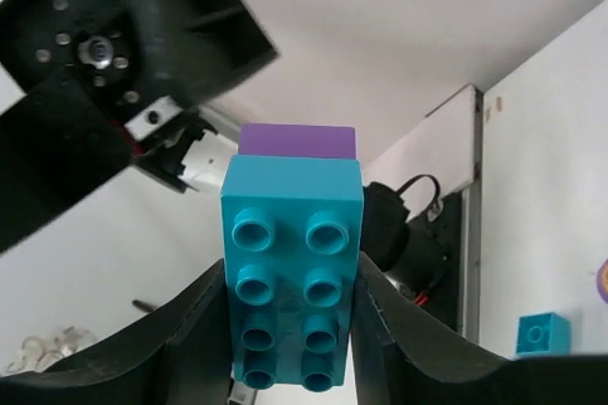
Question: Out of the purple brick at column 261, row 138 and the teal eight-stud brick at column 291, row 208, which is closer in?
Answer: the teal eight-stud brick

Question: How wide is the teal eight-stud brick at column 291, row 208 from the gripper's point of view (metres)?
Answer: approx. 0.031m

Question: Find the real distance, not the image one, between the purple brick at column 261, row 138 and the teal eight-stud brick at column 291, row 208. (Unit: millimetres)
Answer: approx. 36mm

